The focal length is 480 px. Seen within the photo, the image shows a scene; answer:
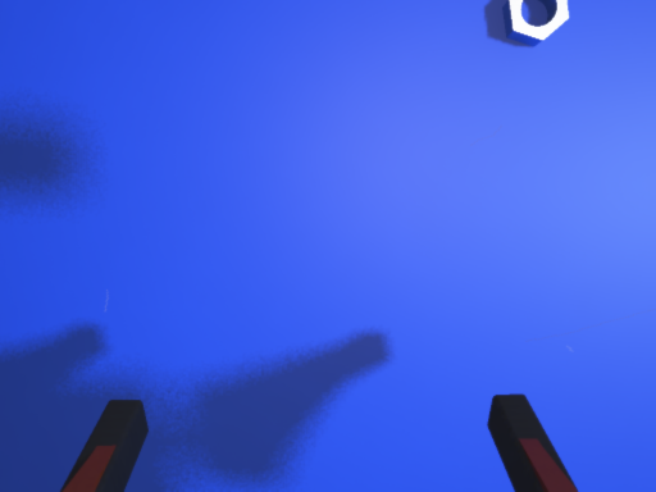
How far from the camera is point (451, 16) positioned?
0.507 ft

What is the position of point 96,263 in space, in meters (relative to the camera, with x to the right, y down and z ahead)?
(-0.086, 0.006, 0.179)

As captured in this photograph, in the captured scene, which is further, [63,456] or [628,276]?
[63,456]

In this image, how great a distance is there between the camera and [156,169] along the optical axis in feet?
0.563

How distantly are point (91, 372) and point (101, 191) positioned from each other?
0.070 metres

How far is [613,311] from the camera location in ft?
0.536

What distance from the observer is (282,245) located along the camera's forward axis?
171mm

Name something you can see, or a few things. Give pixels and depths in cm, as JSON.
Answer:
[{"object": "nut", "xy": [531, 33], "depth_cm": 14.5}]

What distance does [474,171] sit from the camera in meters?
0.161

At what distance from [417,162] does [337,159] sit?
0.088 feet

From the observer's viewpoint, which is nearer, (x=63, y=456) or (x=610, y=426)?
(x=610, y=426)

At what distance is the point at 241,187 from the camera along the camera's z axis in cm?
16.9

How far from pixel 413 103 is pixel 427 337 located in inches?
3.18

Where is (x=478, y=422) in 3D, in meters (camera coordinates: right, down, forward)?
(0.054, 0.063, 0.174)

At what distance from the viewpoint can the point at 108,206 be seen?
0.175 meters

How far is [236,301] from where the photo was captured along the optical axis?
0.577 ft

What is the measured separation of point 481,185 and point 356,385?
83 millimetres
